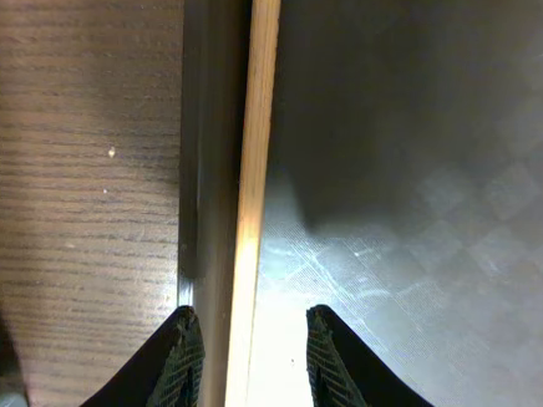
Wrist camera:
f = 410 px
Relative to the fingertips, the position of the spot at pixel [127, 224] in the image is higher.
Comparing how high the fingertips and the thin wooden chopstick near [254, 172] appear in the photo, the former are lower.
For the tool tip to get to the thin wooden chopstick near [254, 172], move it 0.3 centimetres right, 2.7 centimetres up and 2.8 centimetres forward.
